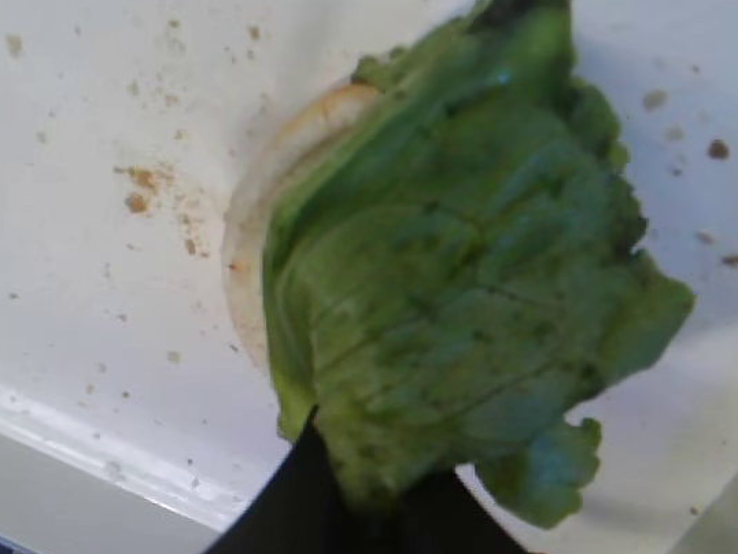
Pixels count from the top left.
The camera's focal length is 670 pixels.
[request] Along the viewing direction, how far away is pixel (196, 210)?
[reply] approximately 6.3 in
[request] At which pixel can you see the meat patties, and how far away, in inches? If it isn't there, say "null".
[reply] null
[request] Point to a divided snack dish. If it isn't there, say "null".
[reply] null
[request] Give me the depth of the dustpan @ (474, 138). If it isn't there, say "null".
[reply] null
[request] Give the pixel coordinates of the lettuce. If it isn't there, say "null".
[reply] (460, 283)
